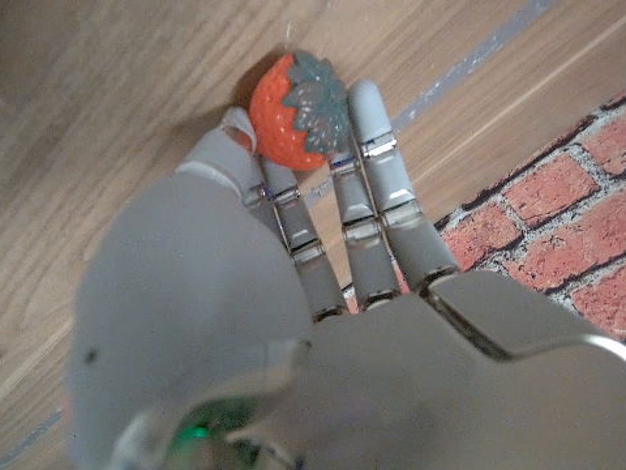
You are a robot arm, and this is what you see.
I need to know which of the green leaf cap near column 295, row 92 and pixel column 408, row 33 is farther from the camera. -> pixel column 408, row 33
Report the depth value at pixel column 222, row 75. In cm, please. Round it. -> 12
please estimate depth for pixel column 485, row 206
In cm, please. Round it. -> 42
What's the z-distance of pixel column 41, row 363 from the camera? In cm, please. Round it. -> 21
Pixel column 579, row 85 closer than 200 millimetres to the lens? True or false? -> False.
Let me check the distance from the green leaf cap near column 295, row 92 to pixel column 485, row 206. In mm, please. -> 391
